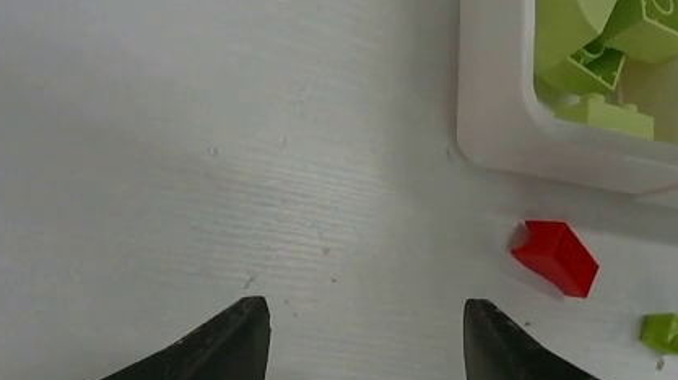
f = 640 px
Query: To correct an aim that landed on the loose red brick at [556, 254] when the small green brick at [667, 330] was the target, which way in the image should it move, right or left?
Result: Right
Query: If a rail moved the gripper sideways until it reached the loose red brick at [556, 254], would it carry the gripper right or left in the camera image?
Result: Right
Query: Someone sees this photo directly on a screen. Which half, left or right, should they look at to find the small green brick at [667, 330]?
Result: Right
Query: Should the camera pan left to bring the tray at [491, 54] to the centre of the shot?
Result: No
